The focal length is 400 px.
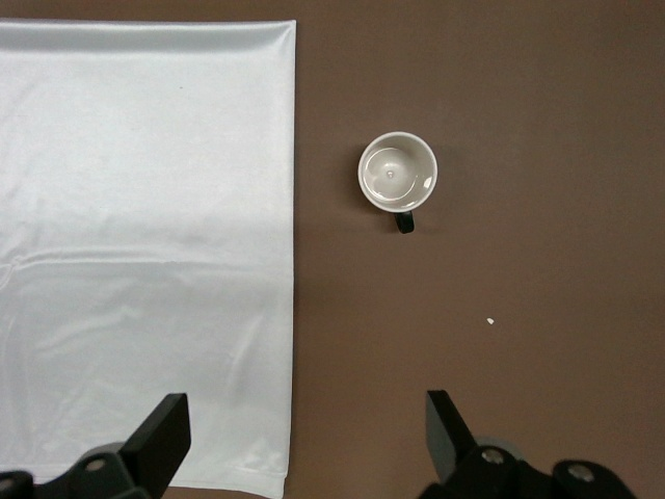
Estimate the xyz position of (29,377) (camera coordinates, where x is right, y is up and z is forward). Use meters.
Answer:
(-0.479, -0.199, 0.624)

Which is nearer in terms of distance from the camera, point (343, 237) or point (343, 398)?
point (343, 237)

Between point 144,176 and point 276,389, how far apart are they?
1.212ft

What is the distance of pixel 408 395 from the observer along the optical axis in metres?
0.614

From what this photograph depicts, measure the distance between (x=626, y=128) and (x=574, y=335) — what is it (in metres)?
0.298

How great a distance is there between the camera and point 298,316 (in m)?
0.599

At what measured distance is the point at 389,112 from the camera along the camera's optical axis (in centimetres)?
55.0

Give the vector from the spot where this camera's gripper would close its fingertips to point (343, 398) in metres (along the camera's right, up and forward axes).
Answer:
(0.023, -0.167, 0.454)

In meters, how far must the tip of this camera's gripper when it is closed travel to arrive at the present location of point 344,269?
0.425

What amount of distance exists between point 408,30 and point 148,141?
0.389 meters

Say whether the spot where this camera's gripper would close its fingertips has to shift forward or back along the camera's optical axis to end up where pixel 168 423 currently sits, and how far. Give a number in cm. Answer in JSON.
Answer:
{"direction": "back", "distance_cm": 3.2}

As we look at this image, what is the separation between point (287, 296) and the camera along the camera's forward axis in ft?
1.941

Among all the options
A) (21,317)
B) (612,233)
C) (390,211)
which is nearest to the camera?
(390,211)

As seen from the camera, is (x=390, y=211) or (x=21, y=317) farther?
(x=21, y=317)

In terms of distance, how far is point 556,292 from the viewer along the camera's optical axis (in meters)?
0.581

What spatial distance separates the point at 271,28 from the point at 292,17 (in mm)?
32

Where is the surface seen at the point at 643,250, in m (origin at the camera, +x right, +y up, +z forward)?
(0.439, 0.002, 0.566)

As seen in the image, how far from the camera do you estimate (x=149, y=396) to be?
624 millimetres

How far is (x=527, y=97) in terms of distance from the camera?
0.540m

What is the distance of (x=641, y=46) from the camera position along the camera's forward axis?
20.63 inches

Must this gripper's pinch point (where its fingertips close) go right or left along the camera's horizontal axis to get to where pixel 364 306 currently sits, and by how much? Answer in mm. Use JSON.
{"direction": "right", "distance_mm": 54}

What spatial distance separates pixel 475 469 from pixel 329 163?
498 millimetres

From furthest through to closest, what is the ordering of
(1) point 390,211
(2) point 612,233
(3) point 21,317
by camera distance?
(3) point 21,317, (2) point 612,233, (1) point 390,211

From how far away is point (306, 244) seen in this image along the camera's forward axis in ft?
1.910

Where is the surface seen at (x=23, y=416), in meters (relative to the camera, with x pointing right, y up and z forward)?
(-0.496, -0.263, 0.634)

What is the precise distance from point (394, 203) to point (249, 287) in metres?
0.242
